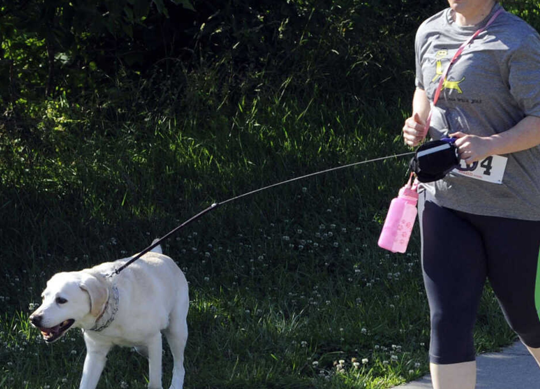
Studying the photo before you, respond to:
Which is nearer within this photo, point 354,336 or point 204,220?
point 354,336

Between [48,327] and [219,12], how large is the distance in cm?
1050

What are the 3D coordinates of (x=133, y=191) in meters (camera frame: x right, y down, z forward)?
(-0.93, -0.02, 15.49)

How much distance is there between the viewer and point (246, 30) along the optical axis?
18.8 meters

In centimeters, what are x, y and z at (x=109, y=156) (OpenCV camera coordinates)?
(-116, -27, 1651)

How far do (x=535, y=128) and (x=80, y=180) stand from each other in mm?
8641

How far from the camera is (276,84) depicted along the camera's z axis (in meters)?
19.0

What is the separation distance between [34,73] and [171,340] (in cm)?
933

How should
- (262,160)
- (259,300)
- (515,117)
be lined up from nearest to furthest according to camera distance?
(515,117), (259,300), (262,160)

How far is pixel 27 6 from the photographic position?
16987 mm

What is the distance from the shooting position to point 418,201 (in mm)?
8192

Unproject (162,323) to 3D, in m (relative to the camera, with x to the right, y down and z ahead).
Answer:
(-0.46, 0.55, 9.65)

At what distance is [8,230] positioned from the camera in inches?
575

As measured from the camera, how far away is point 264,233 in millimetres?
14475

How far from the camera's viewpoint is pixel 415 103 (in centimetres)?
818

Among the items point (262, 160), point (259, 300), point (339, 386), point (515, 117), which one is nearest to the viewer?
point (515, 117)

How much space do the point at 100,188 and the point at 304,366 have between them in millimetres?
5401

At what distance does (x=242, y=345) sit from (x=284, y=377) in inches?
43.0

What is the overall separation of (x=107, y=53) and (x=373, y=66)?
2384 millimetres

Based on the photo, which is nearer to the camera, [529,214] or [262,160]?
[529,214]

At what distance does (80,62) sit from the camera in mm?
19295

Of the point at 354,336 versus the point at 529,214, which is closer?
the point at 529,214

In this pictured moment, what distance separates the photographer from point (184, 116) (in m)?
18.1
